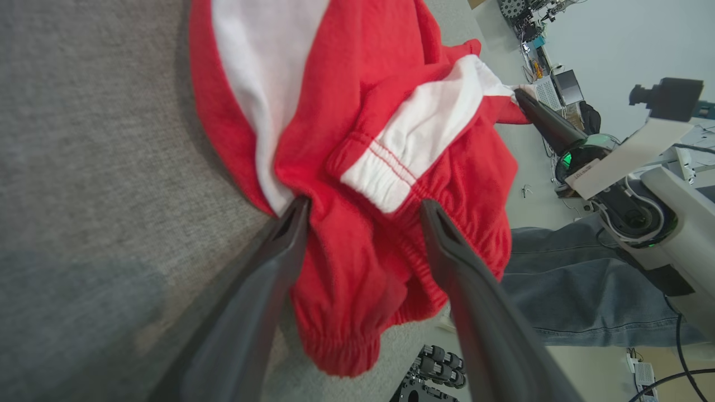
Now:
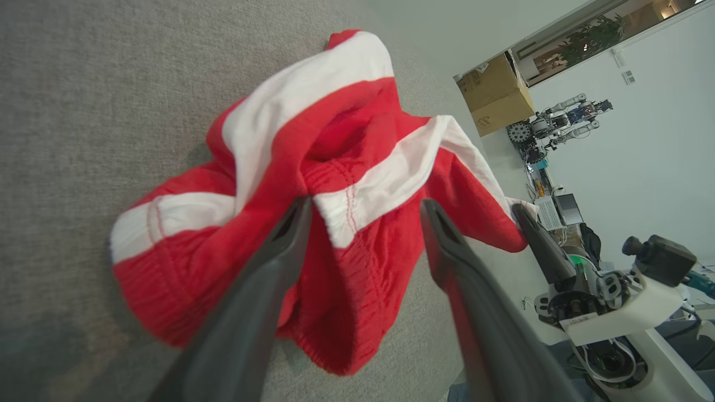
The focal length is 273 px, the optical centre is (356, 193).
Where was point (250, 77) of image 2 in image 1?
out of view
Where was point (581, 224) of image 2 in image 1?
[580, 102]
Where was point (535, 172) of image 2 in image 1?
[532, 52]
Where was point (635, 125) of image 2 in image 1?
out of view
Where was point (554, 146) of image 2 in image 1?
[552, 17]
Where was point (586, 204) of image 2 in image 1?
[586, 80]
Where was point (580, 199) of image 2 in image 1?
[579, 75]
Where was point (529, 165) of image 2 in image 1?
[525, 44]
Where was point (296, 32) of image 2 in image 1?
out of view
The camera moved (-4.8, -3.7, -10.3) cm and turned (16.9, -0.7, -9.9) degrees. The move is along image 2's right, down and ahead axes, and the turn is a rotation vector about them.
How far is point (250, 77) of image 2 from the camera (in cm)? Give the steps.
In image 1: out of view, so can't triangulate
Depth ≈ 15.4 cm
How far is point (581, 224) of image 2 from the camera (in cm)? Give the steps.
In image 1: (580, 102)
Lens distortion: small
Without the rotation = (580, 102) rotated by (-16.9, 0.7, 9.9) degrees = (584, 223)
Parallax in x = 584 - 581 = 3 px, too small to triangulate
Depth ≈ 229.9 cm
